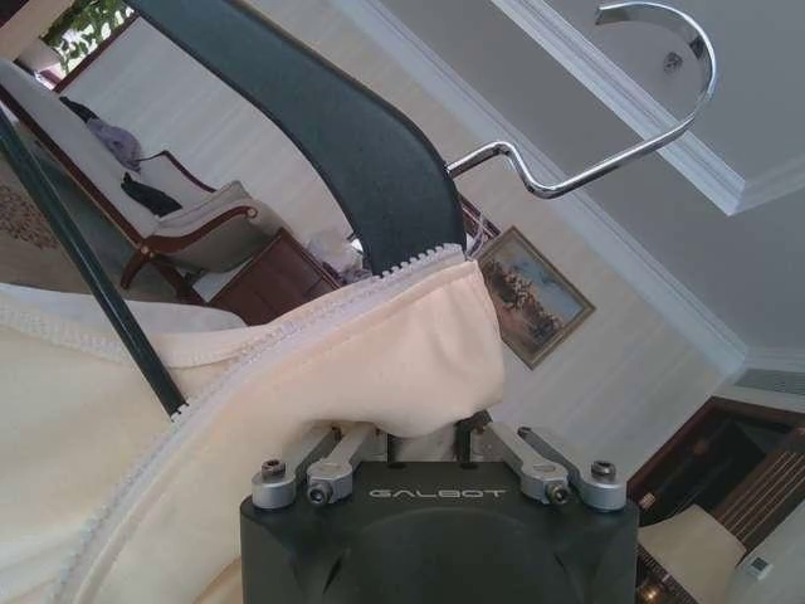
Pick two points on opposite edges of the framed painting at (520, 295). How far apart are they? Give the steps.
True size ≈ 81.2 cm
Edge pixels: (481, 256), (563, 338)
Size in pixels = √((563 - 481)² + (338 - 256)²) = 116 px
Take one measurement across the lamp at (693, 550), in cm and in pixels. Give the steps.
True size ≈ 29.6 cm
Edge pixels: (670, 577), (718, 523)
Size in pixels = √((718 - 670)² + (577 - 523)²) = 72 px
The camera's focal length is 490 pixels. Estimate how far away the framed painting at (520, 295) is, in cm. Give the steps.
Depth = focal length · true size / size in pixels = 490 · 81.2 / 116 = 343.0 cm
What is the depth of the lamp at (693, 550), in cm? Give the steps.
Depth = focal length · true size / size in pixels = 490 · 29.6 / 72 = 201.4 cm
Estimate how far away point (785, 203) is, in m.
2.119
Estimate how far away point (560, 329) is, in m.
3.418
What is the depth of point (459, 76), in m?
3.513
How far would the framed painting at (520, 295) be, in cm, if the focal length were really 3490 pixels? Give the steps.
Depth = focal length · true size / size in pixels = 3490 · 81.2 / 116 = 2443.0 cm
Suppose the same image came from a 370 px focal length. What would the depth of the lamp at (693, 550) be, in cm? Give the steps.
Depth = focal length · true size / size in pixels = 370 · 29.6 / 72 = 152.1 cm
